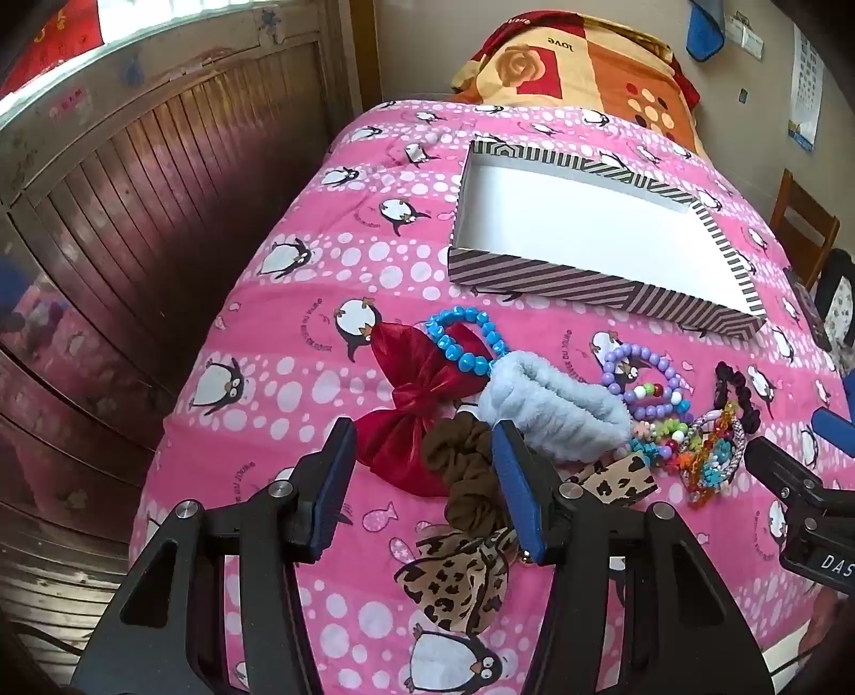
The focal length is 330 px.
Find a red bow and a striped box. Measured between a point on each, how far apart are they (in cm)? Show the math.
Red bow: at (426, 379), depth ≈ 19.1 cm
Striped box: at (479, 269), depth ≈ 23.2 cm
Gap in the image plane ≈ 8.6 cm
Depth gap = 23.2 − 19.1 = 4.1 cm
Straight-line distance = √(gap in the image plane² + depth gap²) = √(8.6² + 4.1²) = 9.5 cm
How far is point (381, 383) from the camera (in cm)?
20.8
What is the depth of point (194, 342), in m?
0.350
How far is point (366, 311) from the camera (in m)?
0.242
